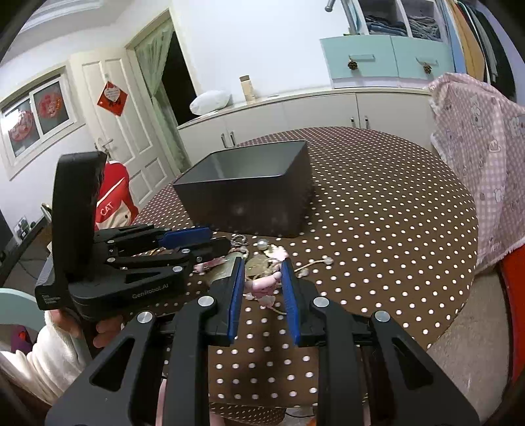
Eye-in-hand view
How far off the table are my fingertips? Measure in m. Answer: 0.036 meters
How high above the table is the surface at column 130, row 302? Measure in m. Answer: 0.065 meters
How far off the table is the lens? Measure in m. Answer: 0.138 meters
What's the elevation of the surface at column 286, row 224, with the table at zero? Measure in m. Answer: 0.017 meters
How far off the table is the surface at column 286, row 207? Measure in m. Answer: 0.036 meters
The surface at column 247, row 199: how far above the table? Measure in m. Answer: 0.045 meters
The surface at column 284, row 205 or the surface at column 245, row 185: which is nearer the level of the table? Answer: The surface at column 284, row 205
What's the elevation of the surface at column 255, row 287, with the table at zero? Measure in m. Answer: 0.038 meters
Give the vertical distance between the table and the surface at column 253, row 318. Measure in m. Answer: 0.000 meters
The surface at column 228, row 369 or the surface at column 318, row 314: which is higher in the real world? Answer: The surface at column 318, row 314
